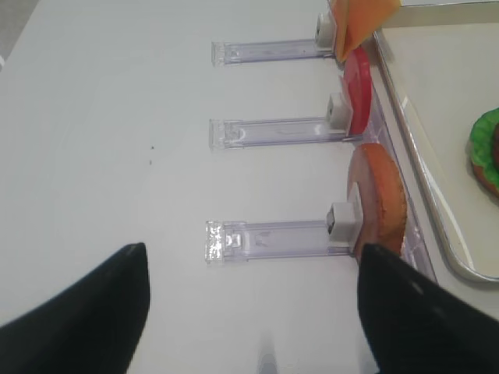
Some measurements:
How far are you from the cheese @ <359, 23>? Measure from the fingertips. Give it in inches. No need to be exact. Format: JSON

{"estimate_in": 16}

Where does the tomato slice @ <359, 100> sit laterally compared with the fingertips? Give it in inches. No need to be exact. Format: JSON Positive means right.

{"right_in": 4}

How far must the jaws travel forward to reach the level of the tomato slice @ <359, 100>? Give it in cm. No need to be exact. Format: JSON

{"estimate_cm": 25}

